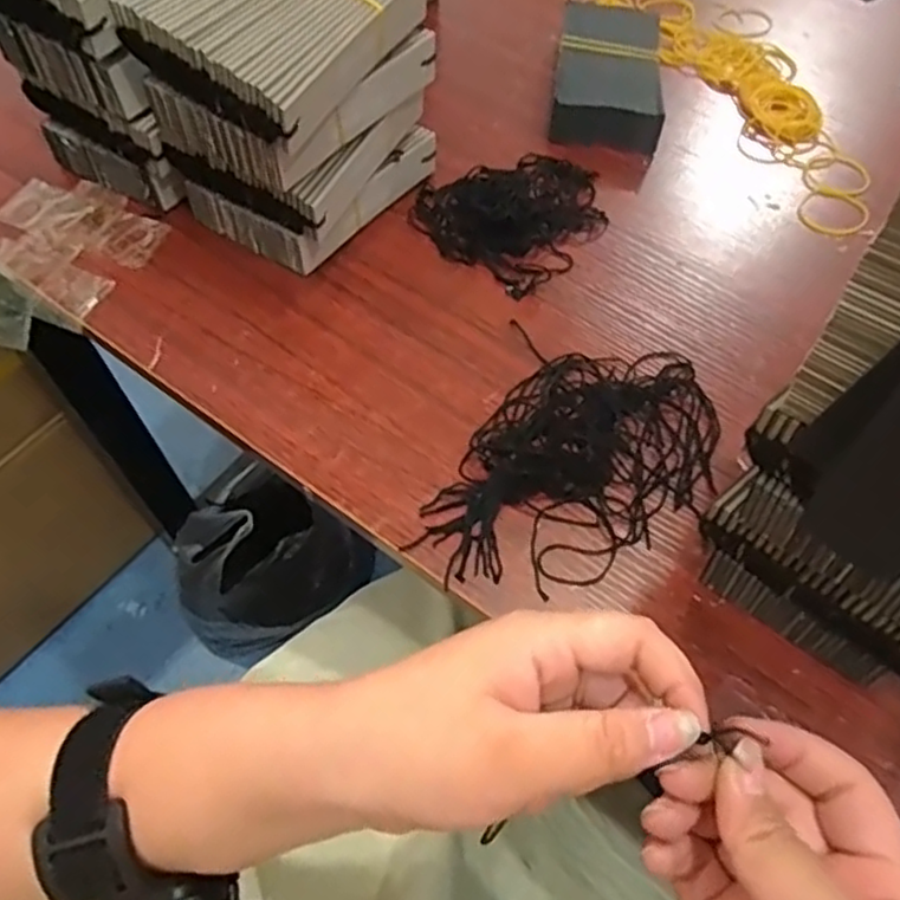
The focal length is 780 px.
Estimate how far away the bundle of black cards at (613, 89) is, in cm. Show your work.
Edge pixels: (607, 6), (608, 147)
Physical size ≈ 10.5 cm
Apparent size = sqrt((608 - 607)^2 + (147 - 6)^2) = 141 px
Depth = focal length * physical size / apparent size = 780 * 10.5 / 141 = 58.1 cm
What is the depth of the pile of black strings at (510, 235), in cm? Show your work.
Edge pixels: (410, 218), (608, 219)
Physical size ≈ 13.1 cm
Apparent size = sqrt((608 - 410)^2 + (219 - 218)^2) = 198 px
Depth = focal length * physical size / apparent size = 780 * 13.1 / 198 = 51.6 cm
